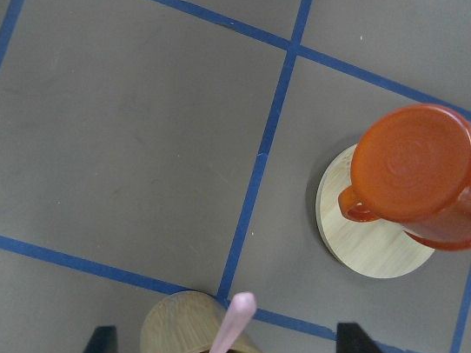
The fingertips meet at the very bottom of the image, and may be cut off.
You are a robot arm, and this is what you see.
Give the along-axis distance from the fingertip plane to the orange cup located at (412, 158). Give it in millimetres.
The orange cup located at (412, 158): 62mm.
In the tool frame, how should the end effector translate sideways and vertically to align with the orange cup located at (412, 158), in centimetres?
The sideways and vertical offset from the gripper's axis to the orange cup located at (412, 158) is 10.3cm to the right and 6.9cm up.
